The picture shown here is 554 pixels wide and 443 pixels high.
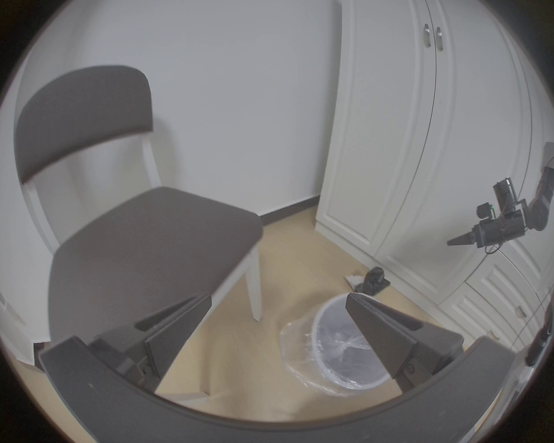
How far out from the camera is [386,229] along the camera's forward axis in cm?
55.9

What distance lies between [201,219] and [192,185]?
42.2 centimetres

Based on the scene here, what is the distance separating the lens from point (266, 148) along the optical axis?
0.684m

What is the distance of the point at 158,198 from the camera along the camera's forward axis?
0.291 m

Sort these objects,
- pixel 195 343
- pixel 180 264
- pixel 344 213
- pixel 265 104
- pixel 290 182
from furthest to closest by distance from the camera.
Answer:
1. pixel 290 182
2. pixel 344 213
3. pixel 265 104
4. pixel 195 343
5. pixel 180 264

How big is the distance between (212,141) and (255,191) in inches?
13.28

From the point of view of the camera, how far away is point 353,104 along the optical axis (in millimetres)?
477

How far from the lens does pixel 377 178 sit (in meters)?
0.527

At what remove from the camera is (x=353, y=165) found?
59.5cm

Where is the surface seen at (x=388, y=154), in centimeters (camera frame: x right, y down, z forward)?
(42.8, -25.8, 45.7)

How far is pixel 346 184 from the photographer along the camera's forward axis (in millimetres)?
655

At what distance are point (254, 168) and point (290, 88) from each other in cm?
44.6

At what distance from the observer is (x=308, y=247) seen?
2.693ft

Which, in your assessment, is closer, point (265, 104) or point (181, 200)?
point (181, 200)

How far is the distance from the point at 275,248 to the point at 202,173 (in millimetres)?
522

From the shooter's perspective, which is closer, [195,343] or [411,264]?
[195,343]

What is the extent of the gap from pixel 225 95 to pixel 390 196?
0.764m

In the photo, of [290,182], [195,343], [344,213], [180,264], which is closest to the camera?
[180,264]

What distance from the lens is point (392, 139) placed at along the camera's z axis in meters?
0.421

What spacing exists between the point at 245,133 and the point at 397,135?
2.005 feet

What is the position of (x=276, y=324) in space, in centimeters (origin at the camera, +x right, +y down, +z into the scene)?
(-0.1, 37.6, 47.7)

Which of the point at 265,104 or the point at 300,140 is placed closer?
the point at 265,104

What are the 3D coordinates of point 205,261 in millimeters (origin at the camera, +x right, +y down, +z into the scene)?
(-85, 47, 165)
